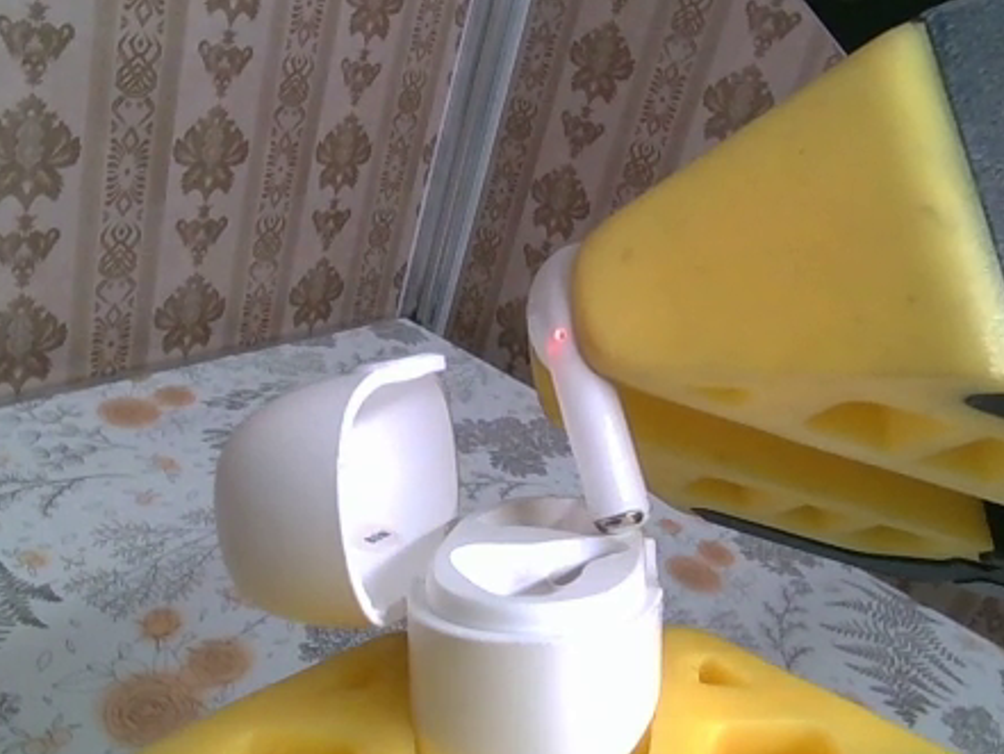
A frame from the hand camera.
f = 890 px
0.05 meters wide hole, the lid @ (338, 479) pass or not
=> yes
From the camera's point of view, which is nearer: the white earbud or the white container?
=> the white container
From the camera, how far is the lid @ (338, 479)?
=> 0.065 meters
